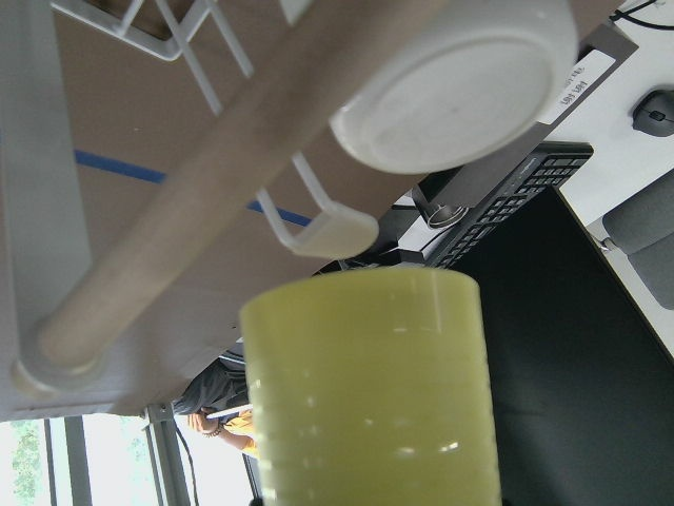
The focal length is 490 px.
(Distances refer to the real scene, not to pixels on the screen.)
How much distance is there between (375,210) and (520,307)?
0.555 feet

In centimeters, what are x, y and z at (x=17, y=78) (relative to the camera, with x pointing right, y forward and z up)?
(-10.2, 15.4, 5.5)

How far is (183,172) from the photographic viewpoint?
0.08 meters

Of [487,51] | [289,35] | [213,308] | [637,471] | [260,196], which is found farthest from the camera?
[213,308]

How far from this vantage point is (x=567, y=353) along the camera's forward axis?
425mm

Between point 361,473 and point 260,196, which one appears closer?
point 361,473

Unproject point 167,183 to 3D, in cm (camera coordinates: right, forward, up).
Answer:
(-2.9, 8.4, 1.2)

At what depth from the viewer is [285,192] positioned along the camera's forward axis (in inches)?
14.65

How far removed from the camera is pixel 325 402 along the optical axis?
0.359 feet

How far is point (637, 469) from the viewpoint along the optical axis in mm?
375

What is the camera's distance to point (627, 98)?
0.64 metres

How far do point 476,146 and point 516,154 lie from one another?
1.412 feet

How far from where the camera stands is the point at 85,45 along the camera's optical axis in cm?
22.7

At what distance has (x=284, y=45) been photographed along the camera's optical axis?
69 millimetres

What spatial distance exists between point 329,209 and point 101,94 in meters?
0.18

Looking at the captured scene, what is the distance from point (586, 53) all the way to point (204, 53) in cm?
34.0

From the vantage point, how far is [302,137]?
75mm

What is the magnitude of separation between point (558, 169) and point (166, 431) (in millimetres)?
639

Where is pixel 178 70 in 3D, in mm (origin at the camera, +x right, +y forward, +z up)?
(-84, 255, 95)

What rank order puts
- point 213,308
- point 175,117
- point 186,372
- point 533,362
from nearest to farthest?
point 175,117
point 533,362
point 213,308
point 186,372

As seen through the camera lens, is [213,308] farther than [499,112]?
Yes

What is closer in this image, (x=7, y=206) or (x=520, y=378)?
(x=7, y=206)

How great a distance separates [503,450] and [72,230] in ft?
1.49
